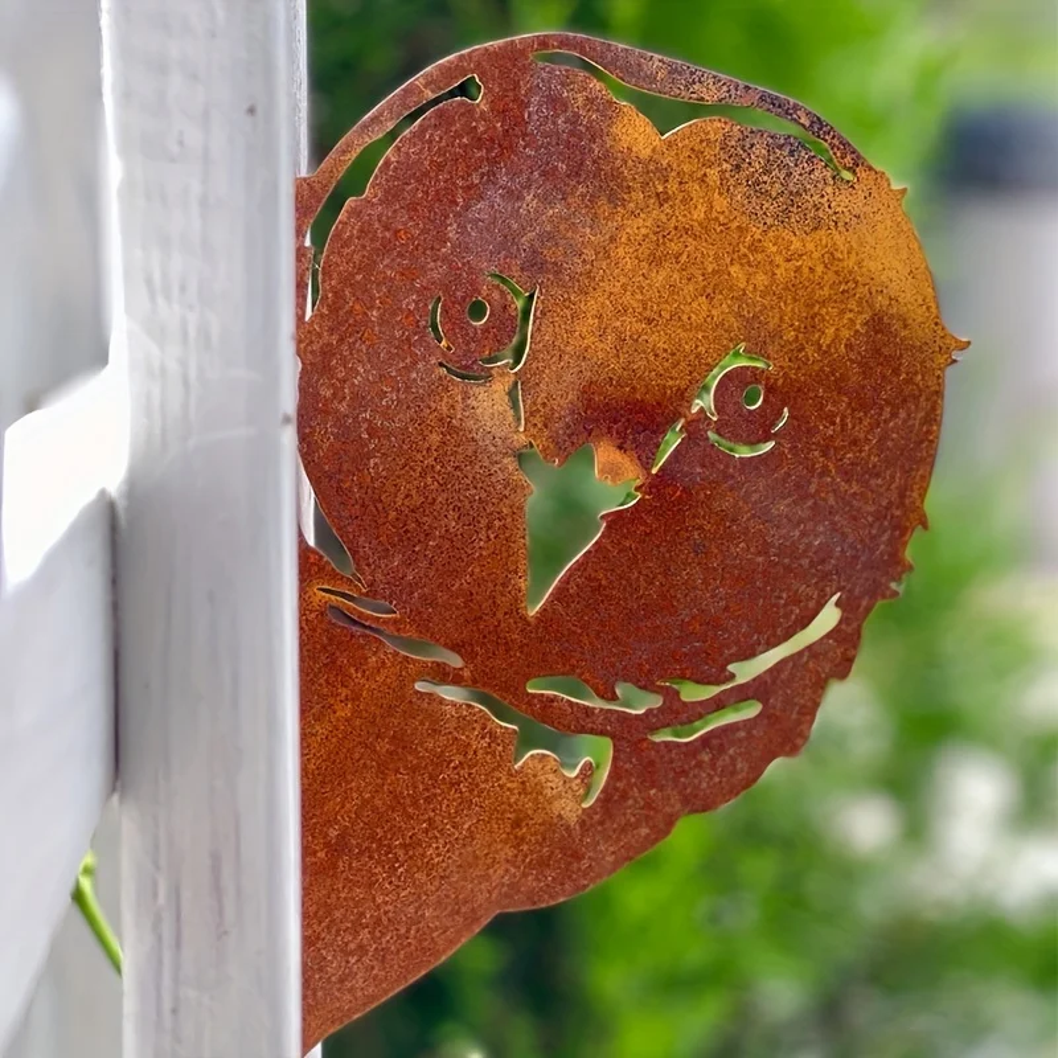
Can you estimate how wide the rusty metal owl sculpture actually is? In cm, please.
approx. 15 centimeters
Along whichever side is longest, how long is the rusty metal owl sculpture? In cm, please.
approx. 25 centimeters
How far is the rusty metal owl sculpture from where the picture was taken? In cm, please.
approx. 46 centimeters
